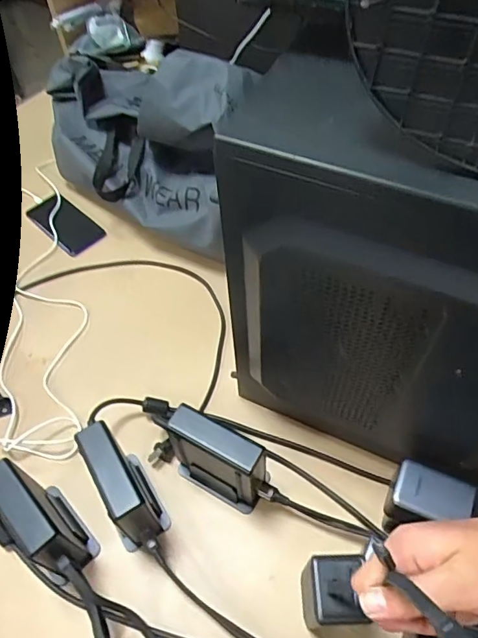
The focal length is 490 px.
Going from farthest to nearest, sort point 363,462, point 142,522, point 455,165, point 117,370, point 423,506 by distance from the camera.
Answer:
point 117,370 → point 363,462 → point 142,522 → point 423,506 → point 455,165

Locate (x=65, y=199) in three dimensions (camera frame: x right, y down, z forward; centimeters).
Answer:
(-32.7, -22.5, 92.9)

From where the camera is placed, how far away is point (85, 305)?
77.6cm

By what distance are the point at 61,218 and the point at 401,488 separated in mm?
714

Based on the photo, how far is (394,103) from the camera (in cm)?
30.3

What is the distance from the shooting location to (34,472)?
62.5 centimetres

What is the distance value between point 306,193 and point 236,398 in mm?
380

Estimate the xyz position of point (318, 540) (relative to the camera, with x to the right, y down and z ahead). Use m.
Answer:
(0.091, 0.253, 0.564)

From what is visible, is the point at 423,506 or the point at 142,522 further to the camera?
the point at 142,522

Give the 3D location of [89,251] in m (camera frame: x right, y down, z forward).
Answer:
(-0.260, -0.117, 0.857)

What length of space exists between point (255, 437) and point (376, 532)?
0.179 m

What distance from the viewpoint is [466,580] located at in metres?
0.283

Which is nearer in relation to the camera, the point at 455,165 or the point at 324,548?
the point at 455,165

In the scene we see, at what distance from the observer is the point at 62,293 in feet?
2.597

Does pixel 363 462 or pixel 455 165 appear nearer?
pixel 455 165

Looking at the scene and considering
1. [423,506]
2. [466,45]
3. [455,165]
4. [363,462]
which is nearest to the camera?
[466,45]

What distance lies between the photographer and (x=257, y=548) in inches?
22.14

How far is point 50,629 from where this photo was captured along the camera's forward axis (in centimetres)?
55.0

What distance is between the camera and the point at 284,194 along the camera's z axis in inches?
13.89

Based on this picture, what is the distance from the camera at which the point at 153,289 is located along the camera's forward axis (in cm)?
79.9

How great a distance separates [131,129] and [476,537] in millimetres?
813

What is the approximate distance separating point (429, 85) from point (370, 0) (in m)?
0.058

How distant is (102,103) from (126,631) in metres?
0.810
